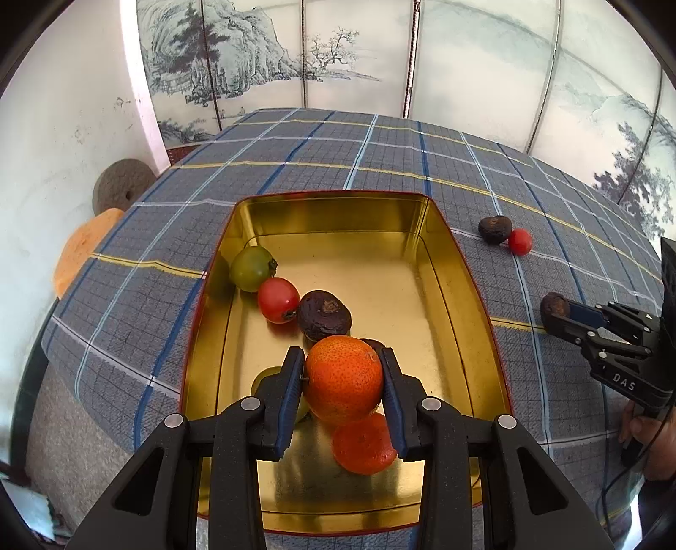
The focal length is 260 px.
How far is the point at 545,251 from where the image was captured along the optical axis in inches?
9.93

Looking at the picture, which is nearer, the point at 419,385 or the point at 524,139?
the point at 419,385

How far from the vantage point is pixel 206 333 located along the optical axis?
5.89 inches

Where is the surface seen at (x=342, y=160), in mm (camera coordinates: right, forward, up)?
(6, 353, 187)

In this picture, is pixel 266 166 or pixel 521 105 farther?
pixel 521 105

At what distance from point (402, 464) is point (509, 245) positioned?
244 millimetres

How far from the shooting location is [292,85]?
2.898 feet

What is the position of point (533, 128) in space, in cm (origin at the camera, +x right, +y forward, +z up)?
(71.1, 61.4, 57.8)

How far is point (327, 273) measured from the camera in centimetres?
22.1

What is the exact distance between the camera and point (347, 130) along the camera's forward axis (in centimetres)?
43.9

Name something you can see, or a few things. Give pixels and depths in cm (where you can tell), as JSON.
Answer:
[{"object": "green tomato", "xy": [252, 269], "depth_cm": 18.6}, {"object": "open toffee tin", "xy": [465, 271], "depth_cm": 16.4}, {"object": "red tomato", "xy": [278, 299], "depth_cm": 17.2}, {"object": "grey plaid tablecloth", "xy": [321, 148], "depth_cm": 38.0}, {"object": "green fruit", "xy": [258, 380]}, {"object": "dark wrinkled fruit", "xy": [324, 315], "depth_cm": 16.7}]

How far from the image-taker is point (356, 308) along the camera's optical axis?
0.202 m

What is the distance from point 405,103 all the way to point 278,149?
0.628 metres

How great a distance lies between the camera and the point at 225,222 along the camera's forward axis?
0.266 metres

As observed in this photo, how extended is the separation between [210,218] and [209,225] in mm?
13

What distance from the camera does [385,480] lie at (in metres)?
0.126

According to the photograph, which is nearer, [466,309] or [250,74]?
[466,309]

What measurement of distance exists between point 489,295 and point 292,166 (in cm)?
30.1
